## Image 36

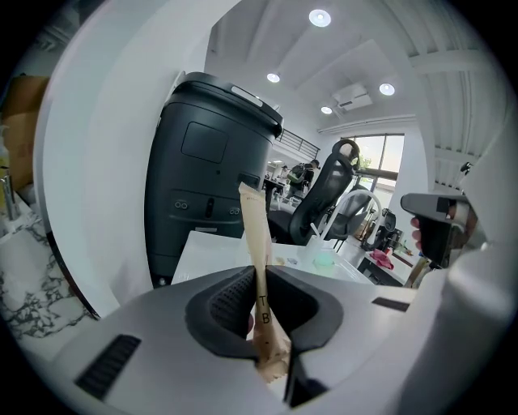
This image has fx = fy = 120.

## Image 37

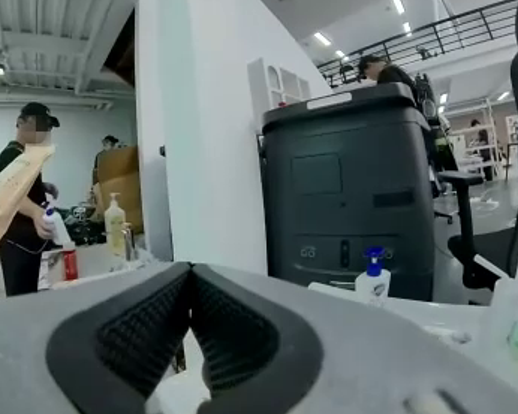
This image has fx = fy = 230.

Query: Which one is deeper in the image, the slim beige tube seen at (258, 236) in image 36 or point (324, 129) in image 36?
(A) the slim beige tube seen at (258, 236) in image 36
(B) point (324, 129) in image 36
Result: B
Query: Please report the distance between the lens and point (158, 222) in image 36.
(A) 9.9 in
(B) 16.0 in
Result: B
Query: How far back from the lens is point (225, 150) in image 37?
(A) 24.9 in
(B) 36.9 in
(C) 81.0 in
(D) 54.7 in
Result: A
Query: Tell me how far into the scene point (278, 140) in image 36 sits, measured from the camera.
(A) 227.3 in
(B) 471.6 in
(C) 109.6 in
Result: A
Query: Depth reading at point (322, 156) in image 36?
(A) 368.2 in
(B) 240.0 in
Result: B
